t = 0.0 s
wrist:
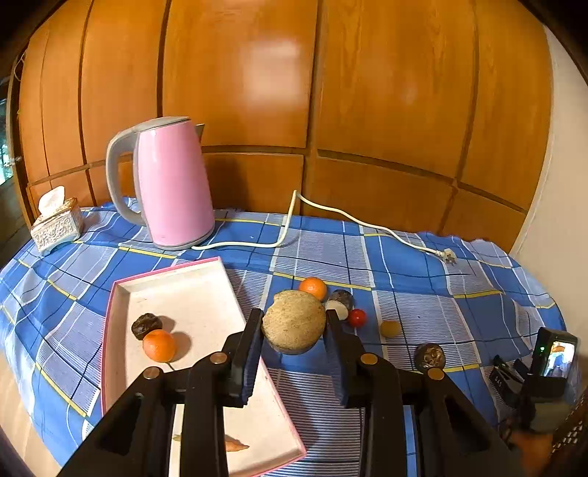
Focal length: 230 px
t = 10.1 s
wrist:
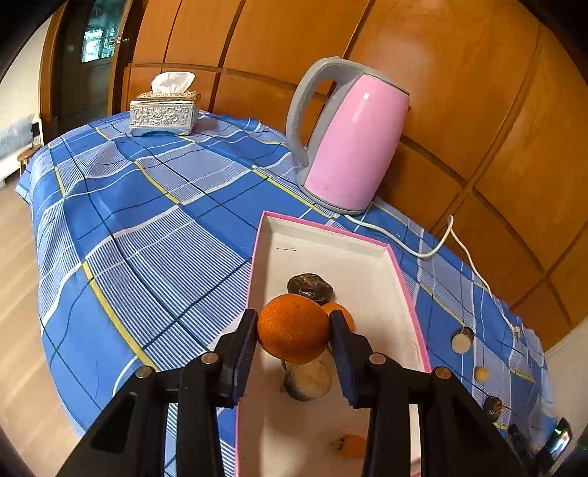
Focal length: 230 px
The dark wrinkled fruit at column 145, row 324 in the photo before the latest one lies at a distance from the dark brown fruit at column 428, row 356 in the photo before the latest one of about 350mm.
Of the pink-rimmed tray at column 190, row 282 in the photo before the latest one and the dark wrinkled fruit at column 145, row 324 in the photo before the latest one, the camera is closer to the dark wrinkled fruit.
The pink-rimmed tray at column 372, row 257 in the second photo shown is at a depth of 304mm.
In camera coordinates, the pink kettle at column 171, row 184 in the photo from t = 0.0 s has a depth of 321mm.
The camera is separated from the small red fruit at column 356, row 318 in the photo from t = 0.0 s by 282mm.
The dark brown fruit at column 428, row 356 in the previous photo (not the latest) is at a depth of 225mm.
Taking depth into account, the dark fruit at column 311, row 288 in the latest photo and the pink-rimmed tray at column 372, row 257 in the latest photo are 136mm apart.
